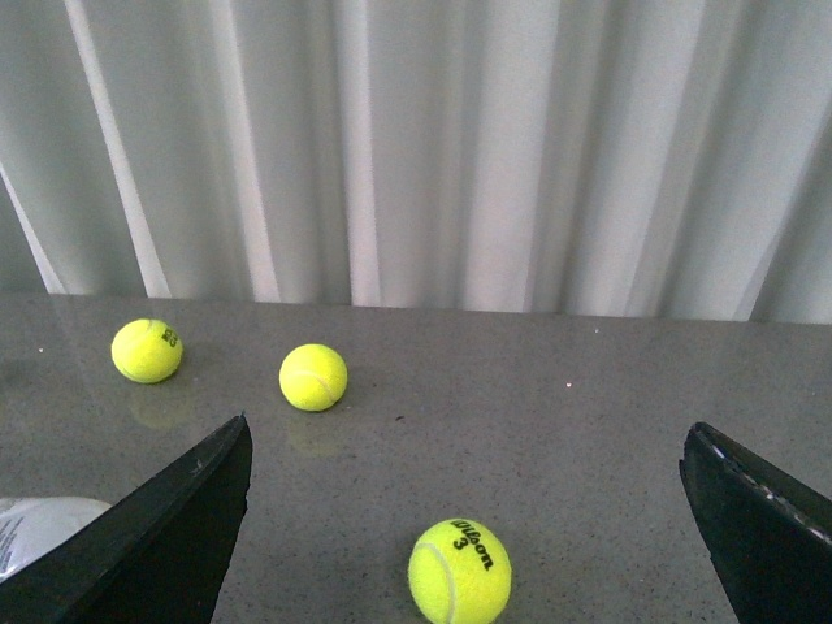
Forward distance along the tool axis, fingertips to the tennis ball @ (460, 566)? -> approximately 123 mm
The tennis ball @ (460, 566) sits on which side of the fingers, left or right? -> right
